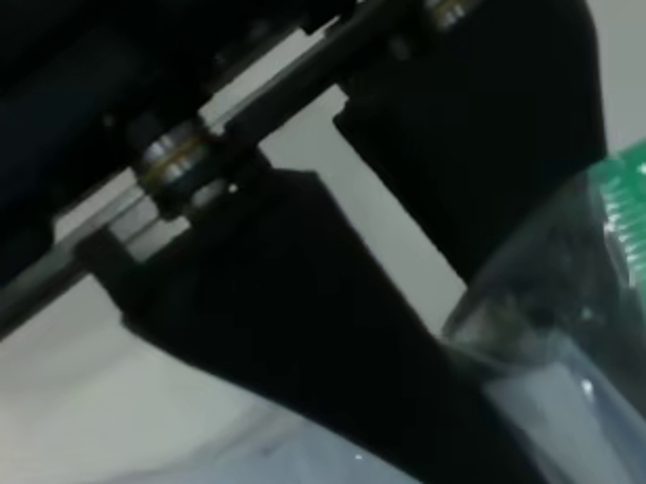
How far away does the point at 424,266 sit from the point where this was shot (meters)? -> ~0.315 m.
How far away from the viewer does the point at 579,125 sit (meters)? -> ~0.146 m.
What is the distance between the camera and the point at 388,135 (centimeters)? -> ~14.4 cm.
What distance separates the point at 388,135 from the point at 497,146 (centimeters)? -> ~1.2 cm.
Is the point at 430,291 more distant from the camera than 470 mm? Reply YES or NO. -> NO.
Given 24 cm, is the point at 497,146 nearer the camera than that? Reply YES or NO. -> YES.
